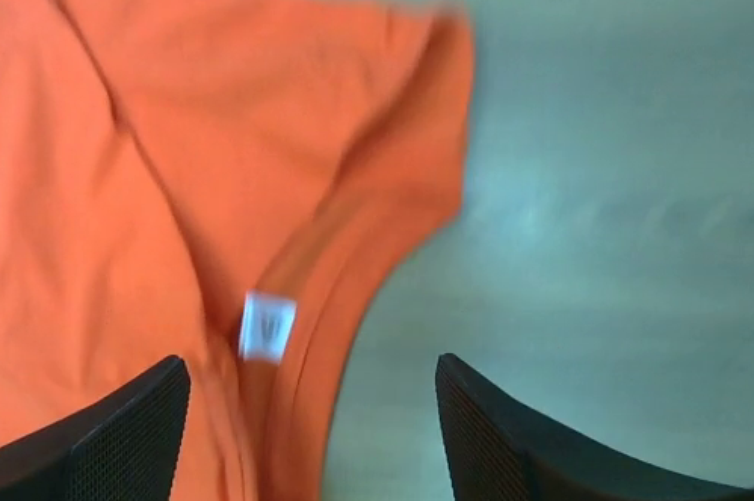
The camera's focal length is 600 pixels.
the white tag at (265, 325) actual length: 30 millimetres
